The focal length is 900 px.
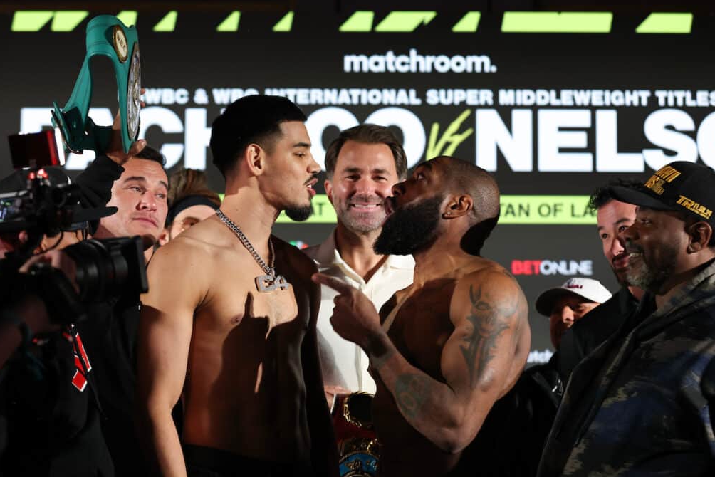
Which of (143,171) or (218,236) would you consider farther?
(143,171)

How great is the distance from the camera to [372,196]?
332 centimetres

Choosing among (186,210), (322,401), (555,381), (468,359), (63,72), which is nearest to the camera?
(468,359)

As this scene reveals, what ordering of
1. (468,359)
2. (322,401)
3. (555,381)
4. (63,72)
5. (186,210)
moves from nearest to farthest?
(468,359) → (322,401) → (555,381) → (186,210) → (63,72)

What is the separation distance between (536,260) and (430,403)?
2548mm

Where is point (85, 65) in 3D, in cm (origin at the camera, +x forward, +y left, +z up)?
(237, 72, 45)

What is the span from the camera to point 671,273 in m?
2.31

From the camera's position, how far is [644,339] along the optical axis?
2250 mm

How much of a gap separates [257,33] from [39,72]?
112 centimetres

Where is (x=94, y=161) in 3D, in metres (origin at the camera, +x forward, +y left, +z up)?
(2.55, 0.75, 0.22)

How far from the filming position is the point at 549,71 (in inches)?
181

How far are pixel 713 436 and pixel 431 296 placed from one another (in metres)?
0.74

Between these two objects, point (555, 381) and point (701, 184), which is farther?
point (555, 381)

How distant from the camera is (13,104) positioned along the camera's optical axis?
14.9 feet

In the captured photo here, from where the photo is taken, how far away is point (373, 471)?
2728 mm

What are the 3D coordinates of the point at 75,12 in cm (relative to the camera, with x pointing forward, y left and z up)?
(455, 142, 114)

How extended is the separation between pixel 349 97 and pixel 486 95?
70 cm

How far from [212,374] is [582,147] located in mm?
2874

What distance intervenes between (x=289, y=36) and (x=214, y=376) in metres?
2.71

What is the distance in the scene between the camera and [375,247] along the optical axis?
2508 mm

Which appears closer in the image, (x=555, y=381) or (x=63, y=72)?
(x=555, y=381)

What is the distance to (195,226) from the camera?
2.46m

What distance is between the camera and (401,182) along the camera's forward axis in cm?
256
